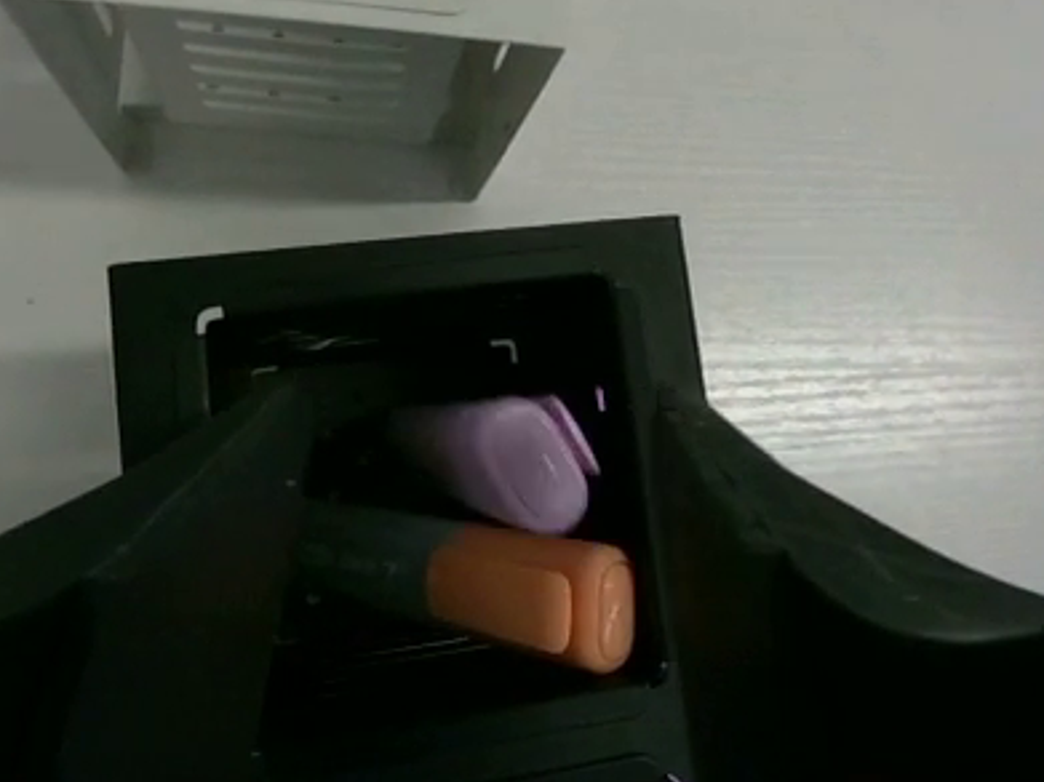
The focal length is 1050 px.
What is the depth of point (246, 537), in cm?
12.7
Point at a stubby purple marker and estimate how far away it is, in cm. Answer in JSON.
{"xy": [503, 460], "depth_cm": 19.8}
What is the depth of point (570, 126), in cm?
33.9
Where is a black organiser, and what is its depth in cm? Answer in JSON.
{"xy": [401, 278], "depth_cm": 19.1}
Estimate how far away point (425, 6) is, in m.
0.200
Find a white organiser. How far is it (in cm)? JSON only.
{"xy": [295, 70], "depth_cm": 24.7}
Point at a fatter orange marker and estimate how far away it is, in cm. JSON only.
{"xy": [513, 593], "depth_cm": 19.3}
